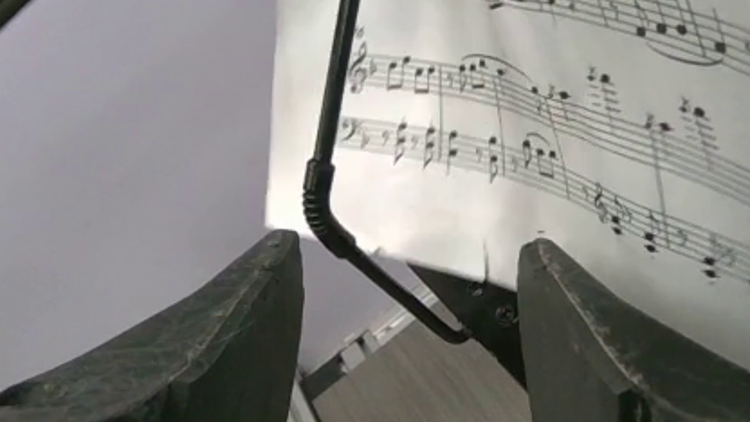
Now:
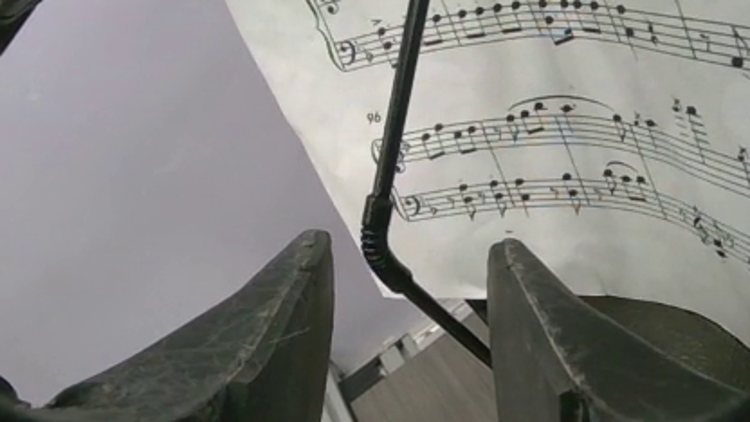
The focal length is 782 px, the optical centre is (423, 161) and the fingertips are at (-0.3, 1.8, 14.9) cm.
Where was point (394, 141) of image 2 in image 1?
[336, 100]
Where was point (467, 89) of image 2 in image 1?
[420, 41]
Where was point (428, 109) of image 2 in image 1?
[383, 57]
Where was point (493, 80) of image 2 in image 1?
[442, 34]
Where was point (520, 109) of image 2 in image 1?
[469, 61]
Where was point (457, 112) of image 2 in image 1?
[407, 63]
